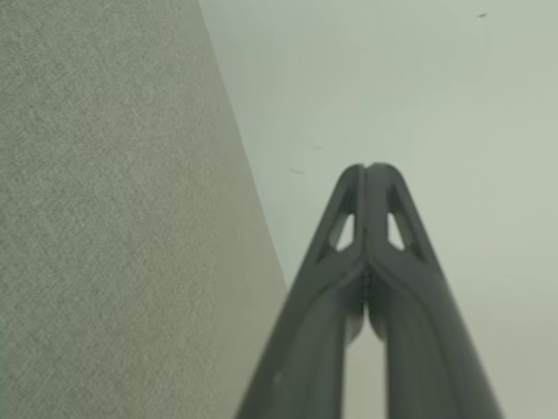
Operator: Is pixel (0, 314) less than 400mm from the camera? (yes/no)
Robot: yes
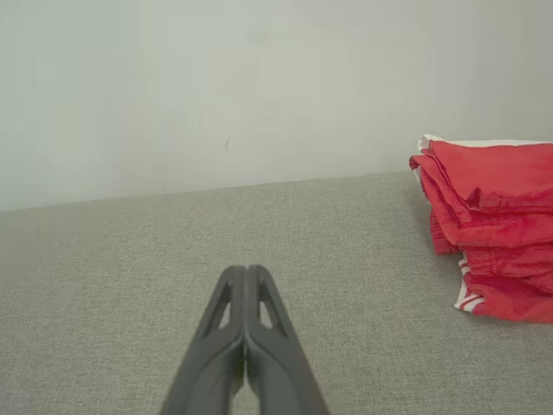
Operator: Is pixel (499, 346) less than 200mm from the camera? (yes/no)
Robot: no
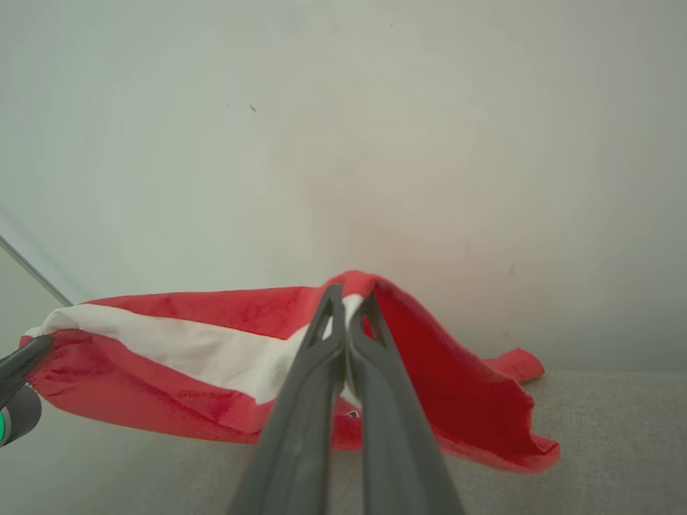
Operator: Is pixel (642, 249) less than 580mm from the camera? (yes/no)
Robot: yes
